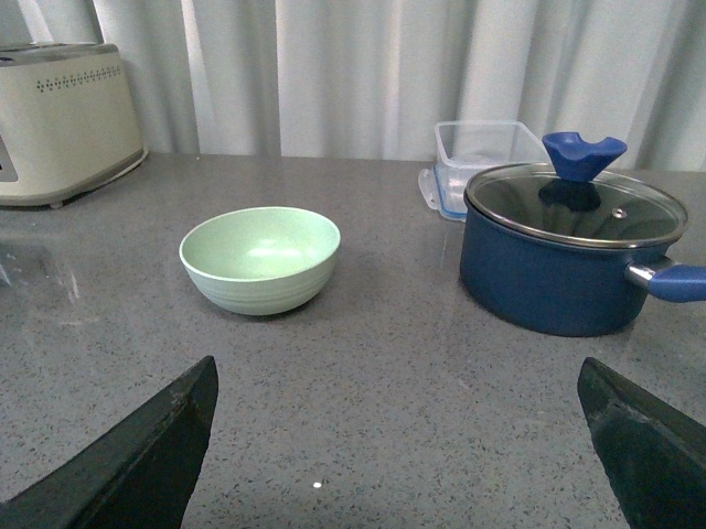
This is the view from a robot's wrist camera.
I'm trying to tell which is farther from the camera, the surface at (181,386) or the surface at (592,333).
=> The surface at (592,333).
What's the depth to the surface at (161,128)?
=> 77.4 cm.
Camera-to-surface at (97,108) range?
=> 62.3 cm.
Which is further into the scene, the surface at (641,316) or the surface at (117,442)?
=> The surface at (641,316).
